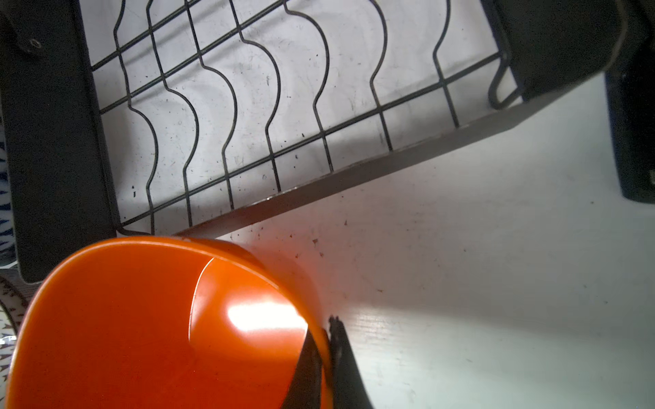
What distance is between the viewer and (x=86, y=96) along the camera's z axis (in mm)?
177

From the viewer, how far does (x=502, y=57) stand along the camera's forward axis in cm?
13.1

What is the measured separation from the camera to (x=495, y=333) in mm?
135

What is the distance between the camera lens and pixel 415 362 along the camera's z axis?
0.146 metres

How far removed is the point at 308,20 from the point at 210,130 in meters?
0.102

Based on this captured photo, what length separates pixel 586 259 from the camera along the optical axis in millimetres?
125

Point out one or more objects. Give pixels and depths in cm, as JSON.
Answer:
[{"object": "dish rack", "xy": [53, 142], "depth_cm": 15.7}, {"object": "white table", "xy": [461, 283], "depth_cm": 14.0}]

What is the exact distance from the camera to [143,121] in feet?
0.639

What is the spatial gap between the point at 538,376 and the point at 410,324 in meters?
0.070

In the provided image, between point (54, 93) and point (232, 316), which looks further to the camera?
point (54, 93)

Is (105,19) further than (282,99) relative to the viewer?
Yes

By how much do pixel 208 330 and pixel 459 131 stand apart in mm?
183

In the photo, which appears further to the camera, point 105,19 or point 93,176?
point 105,19

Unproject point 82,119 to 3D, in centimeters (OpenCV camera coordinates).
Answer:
(-18.3, -5.8, 17.2)

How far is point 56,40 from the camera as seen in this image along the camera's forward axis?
0.172 metres

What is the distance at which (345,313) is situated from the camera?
0.517 ft

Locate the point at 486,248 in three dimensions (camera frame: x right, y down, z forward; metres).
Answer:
(0.096, 0.026, 0.137)

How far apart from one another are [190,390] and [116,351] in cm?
4.0
